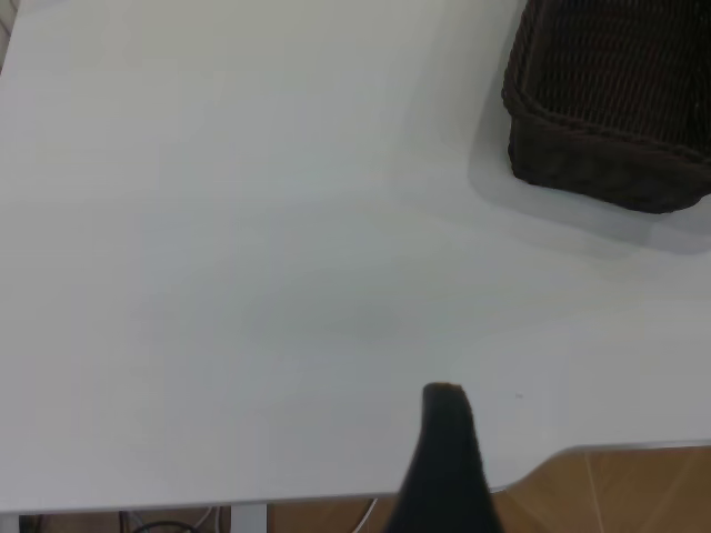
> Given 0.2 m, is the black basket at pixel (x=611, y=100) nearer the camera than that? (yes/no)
No.
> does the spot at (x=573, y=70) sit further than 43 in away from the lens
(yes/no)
No.
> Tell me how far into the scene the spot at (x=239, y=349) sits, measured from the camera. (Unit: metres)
0.501 m.
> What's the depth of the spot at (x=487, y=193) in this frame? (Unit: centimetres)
56.0 cm.
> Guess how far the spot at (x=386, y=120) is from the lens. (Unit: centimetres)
59.4 cm.
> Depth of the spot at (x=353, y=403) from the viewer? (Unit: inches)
19.0 in.
